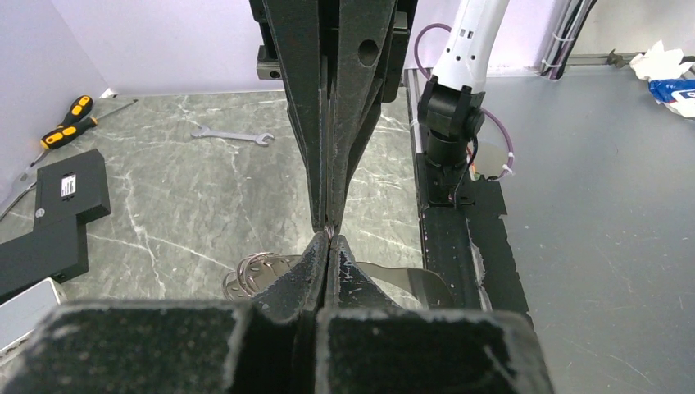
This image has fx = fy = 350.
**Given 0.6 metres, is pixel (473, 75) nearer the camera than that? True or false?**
True

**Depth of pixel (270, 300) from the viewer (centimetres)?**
8.0 centimetres

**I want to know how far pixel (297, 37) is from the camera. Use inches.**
5.1 inches

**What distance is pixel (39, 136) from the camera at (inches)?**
26.8 inches

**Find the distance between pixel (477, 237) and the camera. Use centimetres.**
49.1 centimetres

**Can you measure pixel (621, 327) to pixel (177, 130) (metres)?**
0.775 metres

